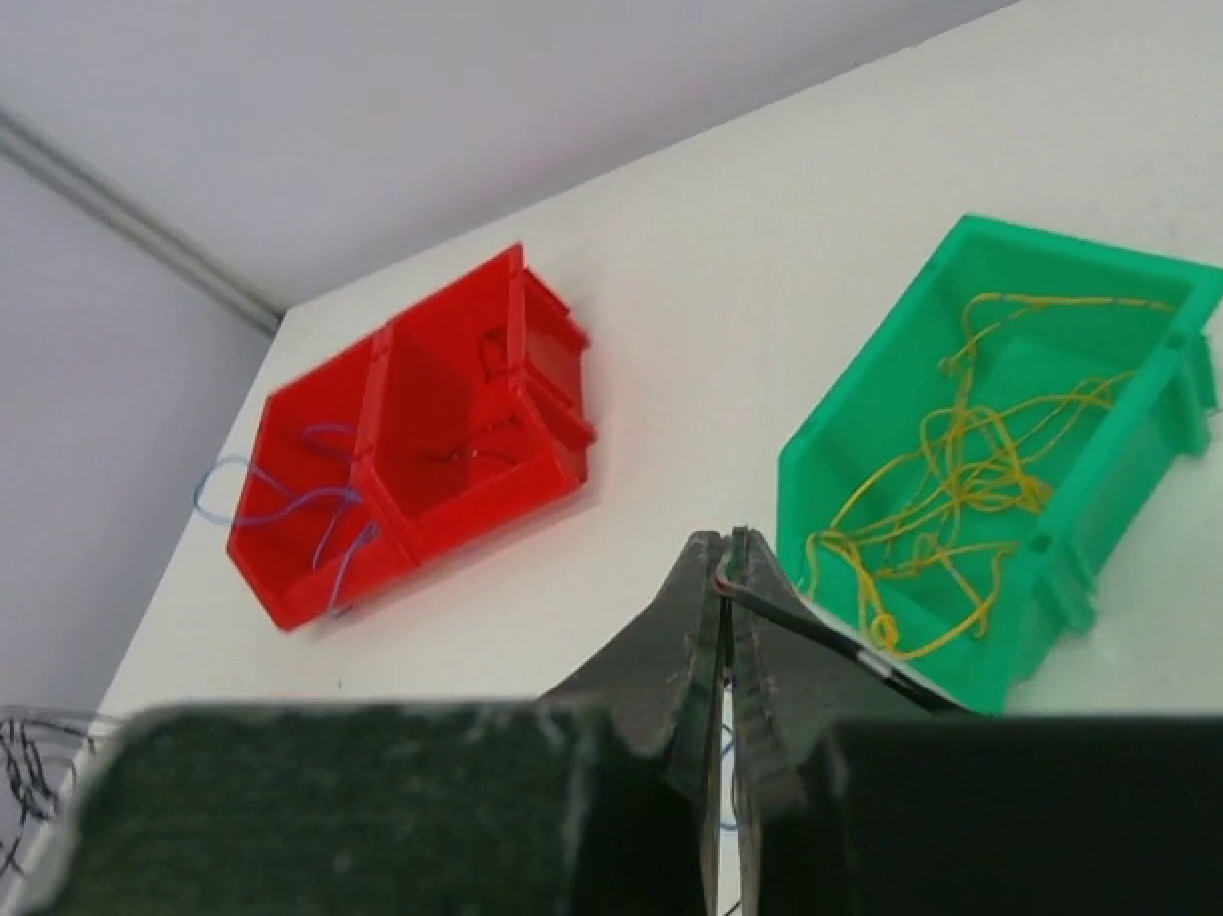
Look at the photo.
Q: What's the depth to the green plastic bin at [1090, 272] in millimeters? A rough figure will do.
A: Approximately 348mm.
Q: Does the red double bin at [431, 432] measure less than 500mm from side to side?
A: Yes
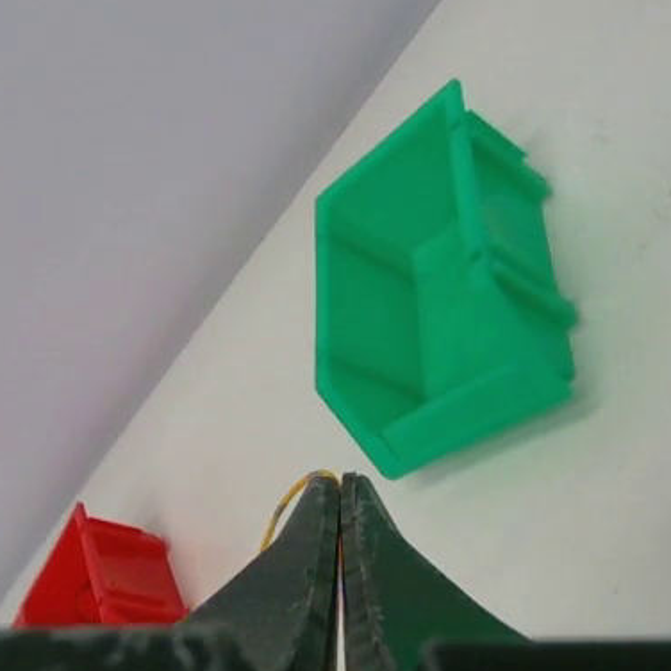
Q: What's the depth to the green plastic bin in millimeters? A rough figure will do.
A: Approximately 476mm.
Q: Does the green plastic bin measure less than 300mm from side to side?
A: Yes
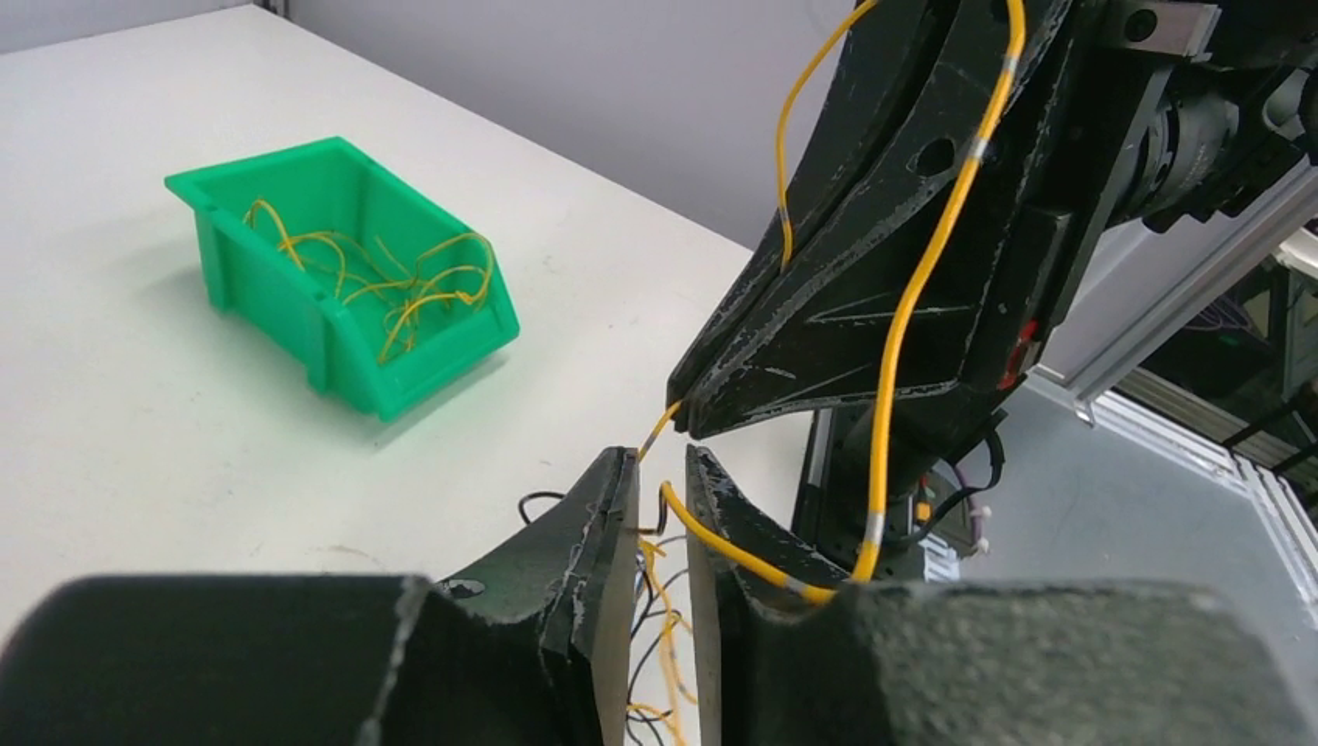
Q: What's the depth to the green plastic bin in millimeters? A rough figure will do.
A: Approximately 469mm.
